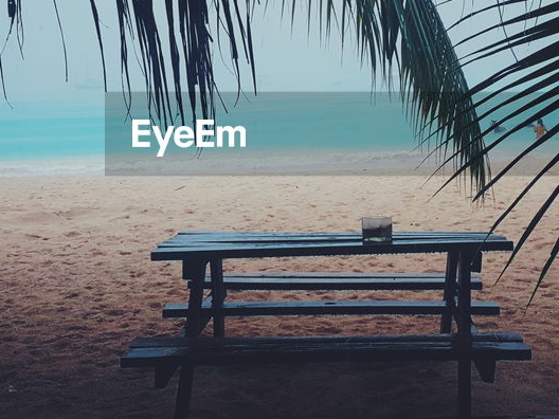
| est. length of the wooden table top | 1.60 meters |
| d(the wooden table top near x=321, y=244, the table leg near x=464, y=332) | 0.74 meters |
